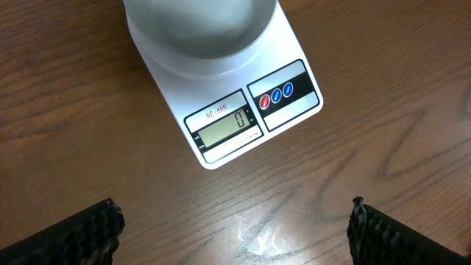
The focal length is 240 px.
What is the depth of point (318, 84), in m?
0.28
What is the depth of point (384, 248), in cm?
7.7
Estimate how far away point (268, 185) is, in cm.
27.2
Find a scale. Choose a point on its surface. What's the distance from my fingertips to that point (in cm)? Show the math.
Where the fingertips would meet: at (235, 217), depth ≈ 9.5 cm
Scale: at (241, 96), depth ≈ 24.7 cm
Ahead = object depth - fingertip depth = 24.7 - 9.5 = 15.2 cm
Right of the fingertips ≈ 0.4 cm
Down from the fingertips ≈ -7.2 cm
Total distance = √(ahead² + right² + down²) = √(15.2² + 0.4² + (-7.2)²) = 16.8 cm
